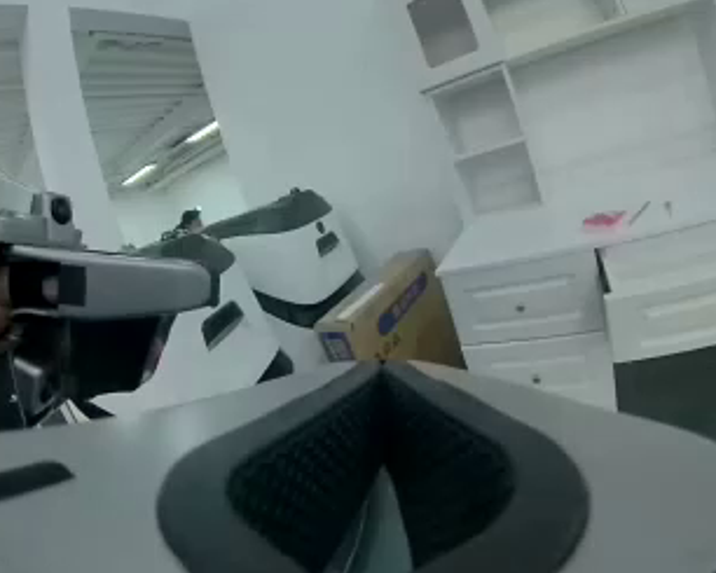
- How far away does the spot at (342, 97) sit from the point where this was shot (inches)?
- 57 inches
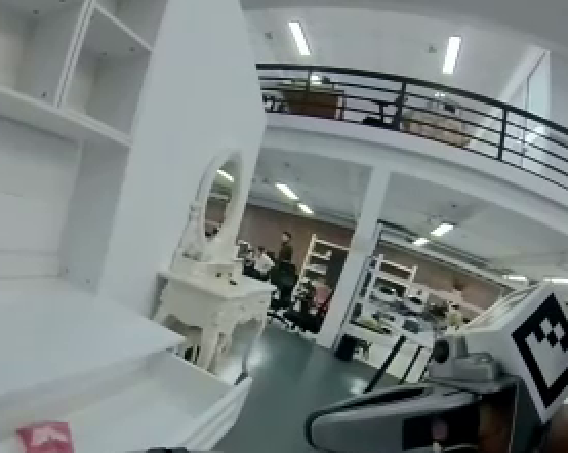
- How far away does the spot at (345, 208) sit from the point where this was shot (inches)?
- 234 inches
